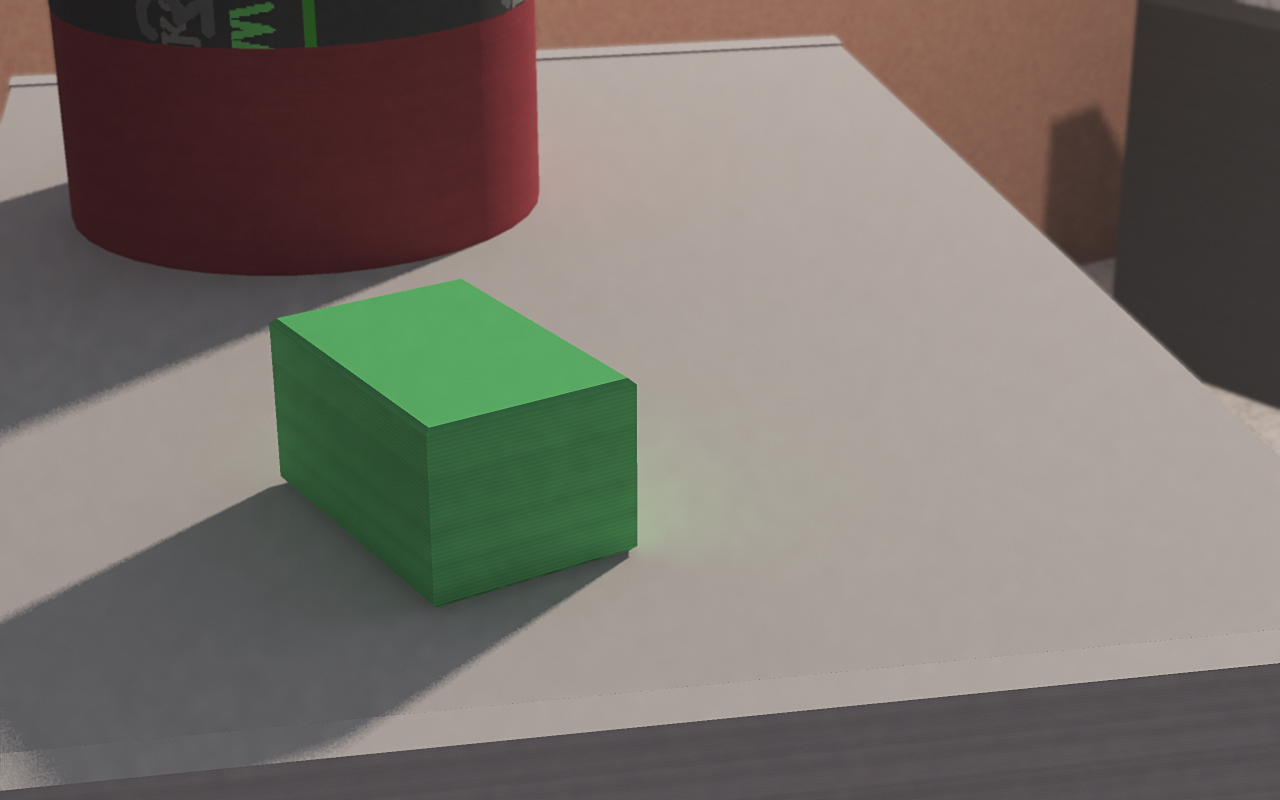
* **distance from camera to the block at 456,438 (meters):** 0.27
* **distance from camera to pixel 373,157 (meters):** 0.38
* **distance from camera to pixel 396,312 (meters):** 0.30
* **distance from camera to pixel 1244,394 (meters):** 3.92
